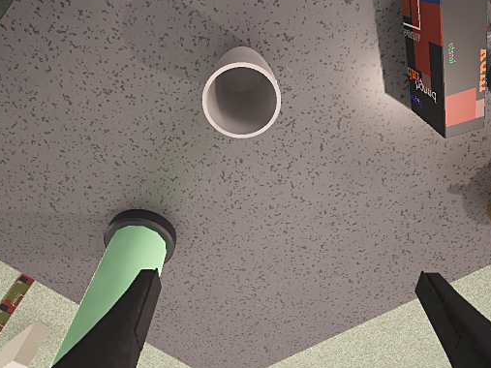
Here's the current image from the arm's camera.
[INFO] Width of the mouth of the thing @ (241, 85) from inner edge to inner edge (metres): 0.053 m
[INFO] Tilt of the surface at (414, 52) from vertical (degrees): 0 degrees
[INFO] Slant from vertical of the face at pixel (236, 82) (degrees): 90 degrees
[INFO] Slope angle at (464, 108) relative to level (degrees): 0 degrees
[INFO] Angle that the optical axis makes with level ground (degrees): 56 degrees
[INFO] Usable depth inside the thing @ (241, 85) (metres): 0.085 m
